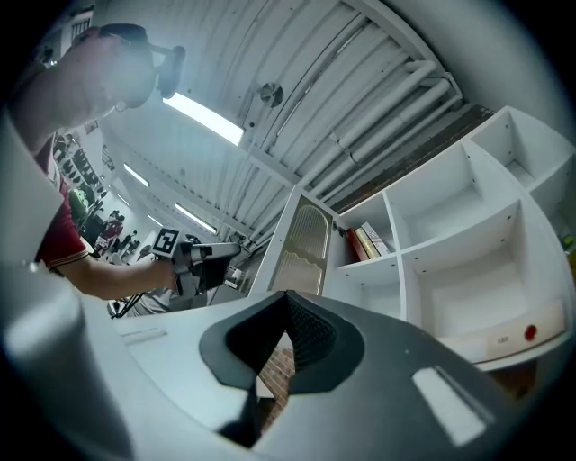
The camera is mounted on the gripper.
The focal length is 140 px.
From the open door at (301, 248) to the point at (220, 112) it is 1.5 metres.
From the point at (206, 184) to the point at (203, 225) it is 1.0 metres.
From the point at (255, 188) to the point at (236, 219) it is 1.2 metres.
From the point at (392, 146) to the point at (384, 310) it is 1.1 metres.
